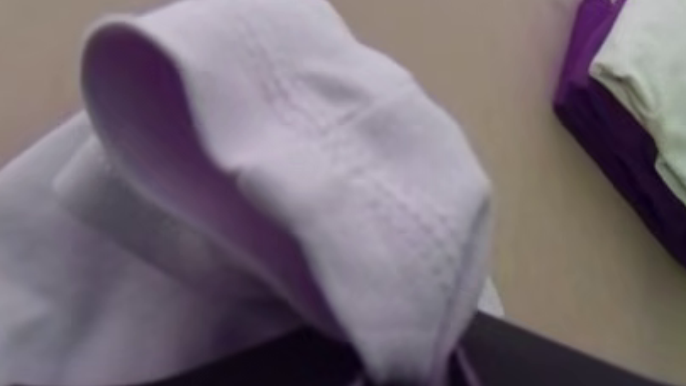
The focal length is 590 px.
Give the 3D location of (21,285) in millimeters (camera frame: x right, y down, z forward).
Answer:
(-107, 31, 171)

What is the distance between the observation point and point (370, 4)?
34.9 centimetres

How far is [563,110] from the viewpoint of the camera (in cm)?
43.7

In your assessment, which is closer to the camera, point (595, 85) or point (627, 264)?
point (595, 85)

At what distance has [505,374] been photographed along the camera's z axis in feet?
0.206

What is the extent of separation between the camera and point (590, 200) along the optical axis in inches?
17.87

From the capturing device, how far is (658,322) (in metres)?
0.495

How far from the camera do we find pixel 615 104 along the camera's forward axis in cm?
41.2

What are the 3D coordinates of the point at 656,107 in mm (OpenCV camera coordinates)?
(236, -63, 394)

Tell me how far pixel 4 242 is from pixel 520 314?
31.9 cm

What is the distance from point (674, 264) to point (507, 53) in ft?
1.017

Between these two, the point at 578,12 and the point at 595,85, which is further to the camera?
the point at 578,12

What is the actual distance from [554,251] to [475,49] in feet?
0.526

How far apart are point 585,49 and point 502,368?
0.429m

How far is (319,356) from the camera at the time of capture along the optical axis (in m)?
0.078

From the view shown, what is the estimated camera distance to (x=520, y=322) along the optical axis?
37.8cm

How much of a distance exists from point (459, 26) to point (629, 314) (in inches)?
11.54

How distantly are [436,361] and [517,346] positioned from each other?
1.2cm

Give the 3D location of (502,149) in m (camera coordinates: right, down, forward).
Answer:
(0.111, -0.030, 0.398)

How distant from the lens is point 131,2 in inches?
10.22
